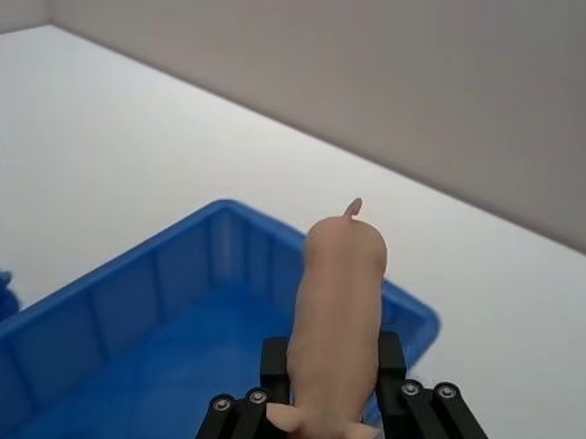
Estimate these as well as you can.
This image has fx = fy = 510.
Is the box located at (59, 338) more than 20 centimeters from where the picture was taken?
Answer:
yes
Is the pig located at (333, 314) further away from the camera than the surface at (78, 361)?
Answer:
no
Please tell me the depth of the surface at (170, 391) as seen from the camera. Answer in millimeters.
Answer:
317 millimeters
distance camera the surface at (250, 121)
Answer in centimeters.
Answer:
61.5 centimeters
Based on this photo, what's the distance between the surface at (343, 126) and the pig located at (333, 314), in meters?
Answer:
0.438 meters
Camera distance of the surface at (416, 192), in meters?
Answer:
0.515 meters
